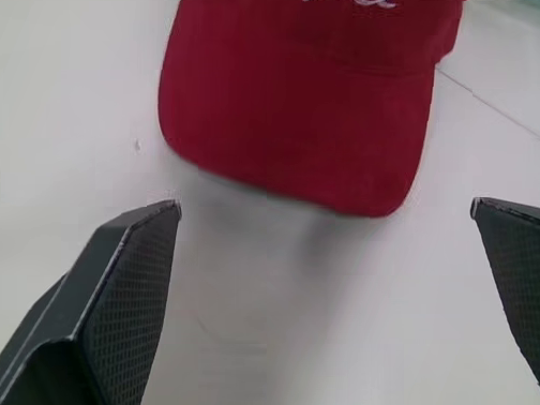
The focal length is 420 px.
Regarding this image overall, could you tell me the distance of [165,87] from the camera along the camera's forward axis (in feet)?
0.69

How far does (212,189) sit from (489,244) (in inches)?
5.26

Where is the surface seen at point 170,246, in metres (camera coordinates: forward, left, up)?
(0.095, 0.022, -0.010)

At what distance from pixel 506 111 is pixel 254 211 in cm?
22.4

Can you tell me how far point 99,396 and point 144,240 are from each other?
26 mm

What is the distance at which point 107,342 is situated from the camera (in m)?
0.06

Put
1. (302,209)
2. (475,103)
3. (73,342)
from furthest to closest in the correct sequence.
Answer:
1. (475,103)
2. (302,209)
3. (73,342)

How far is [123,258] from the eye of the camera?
0.07 m

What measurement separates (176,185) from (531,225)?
0.15 metres

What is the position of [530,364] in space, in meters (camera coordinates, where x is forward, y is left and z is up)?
(0.080, -0.049, -0.030)

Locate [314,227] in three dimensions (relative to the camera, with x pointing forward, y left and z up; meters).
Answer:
(0.205, -0.021, -0.012)

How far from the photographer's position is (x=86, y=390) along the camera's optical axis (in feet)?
0.20

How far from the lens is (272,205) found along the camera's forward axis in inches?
8.10

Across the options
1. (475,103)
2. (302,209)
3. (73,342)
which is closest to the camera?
(73,342)

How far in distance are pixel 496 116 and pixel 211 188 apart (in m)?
0.22

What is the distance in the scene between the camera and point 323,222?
20.7 centimetres

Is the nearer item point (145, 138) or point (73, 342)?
point (73, 342)

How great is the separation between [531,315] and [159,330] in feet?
0.23

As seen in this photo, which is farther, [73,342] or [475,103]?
[475,103]

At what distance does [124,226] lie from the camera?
0.253 feet

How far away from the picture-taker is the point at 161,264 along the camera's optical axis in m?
0.09

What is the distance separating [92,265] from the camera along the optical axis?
67 millimetres
